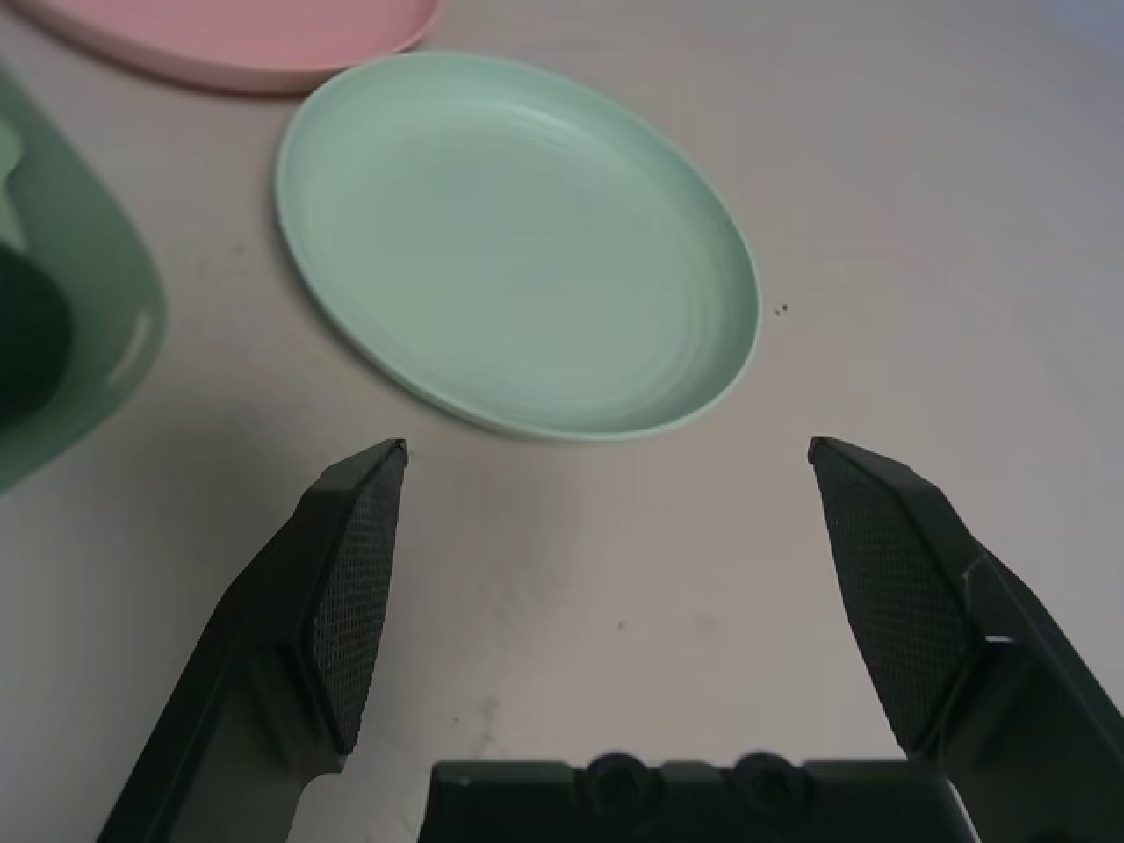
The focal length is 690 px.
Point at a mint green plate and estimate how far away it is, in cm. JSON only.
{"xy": [518, 237], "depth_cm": 27.5}
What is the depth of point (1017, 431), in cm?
30.6
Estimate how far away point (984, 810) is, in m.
0.079
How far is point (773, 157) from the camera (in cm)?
36.1
